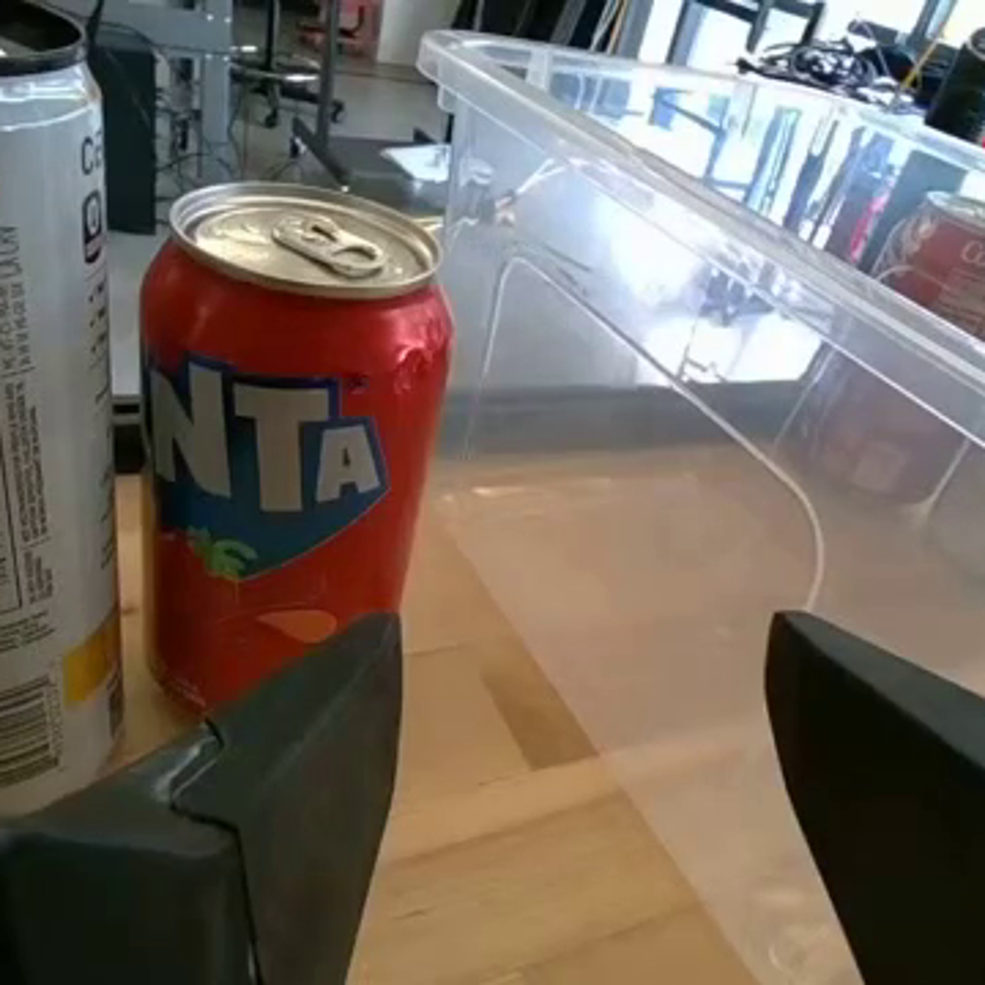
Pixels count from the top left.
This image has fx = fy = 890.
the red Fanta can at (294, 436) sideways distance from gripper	left: 1.8 inches
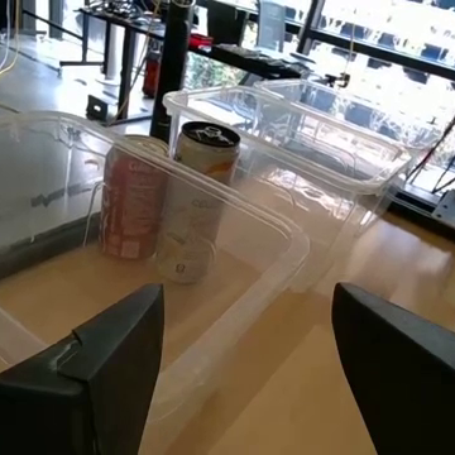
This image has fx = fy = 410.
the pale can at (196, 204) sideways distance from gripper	left: 0.6 inches
